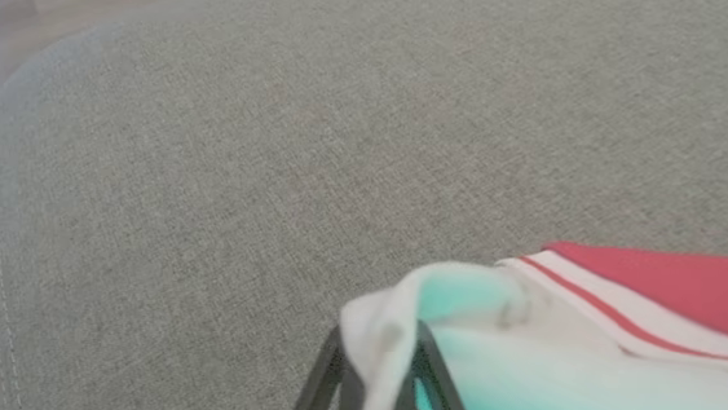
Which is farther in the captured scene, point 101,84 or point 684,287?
point 101,84

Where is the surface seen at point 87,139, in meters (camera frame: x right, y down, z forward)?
(-0.119, -0.028, 0.280)

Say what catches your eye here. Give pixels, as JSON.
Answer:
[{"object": "white hem", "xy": [396, 330]}]

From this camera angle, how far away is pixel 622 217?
191 mm

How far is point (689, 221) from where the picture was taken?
0.609 ft

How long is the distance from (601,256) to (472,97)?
0.304 feet

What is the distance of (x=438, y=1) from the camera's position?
31.2cm

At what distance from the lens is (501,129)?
0.755 ft

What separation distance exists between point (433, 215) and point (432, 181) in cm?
1.6

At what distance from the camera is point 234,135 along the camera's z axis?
0.838ft

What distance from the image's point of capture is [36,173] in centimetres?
27.5

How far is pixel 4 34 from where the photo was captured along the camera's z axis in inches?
45.74

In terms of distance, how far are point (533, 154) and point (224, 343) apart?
0.389ft

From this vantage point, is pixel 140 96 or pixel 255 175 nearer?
pixel 255 175

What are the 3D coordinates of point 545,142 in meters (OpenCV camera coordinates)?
(0.062, -0.021, 0.221)

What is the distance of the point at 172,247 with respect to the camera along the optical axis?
21.9 cm

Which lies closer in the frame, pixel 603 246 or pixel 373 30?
pixel 603 246

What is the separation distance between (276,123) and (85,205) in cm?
8.0
